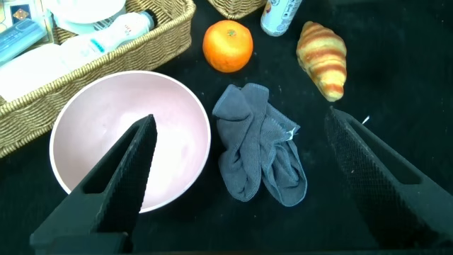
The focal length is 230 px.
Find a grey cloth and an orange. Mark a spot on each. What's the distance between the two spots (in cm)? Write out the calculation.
Grey cloth: pixel (257, 131), depth ≈ 26.5 cm
Orange: pixel (227, 41), depth ≈ 31.5 cm
Offset across the image ≈ 12.7 cm
Depth offset = 31.5 - 26.5 = 5.0 cm
Distance = √(offset across the image² + depth offset²) = √(12.7² + 5.0²) = 13.6 cm
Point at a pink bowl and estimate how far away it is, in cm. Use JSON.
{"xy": [131, 94], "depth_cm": 26.4}
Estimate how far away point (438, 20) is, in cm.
49.2
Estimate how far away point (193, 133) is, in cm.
26.8
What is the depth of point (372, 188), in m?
0.084
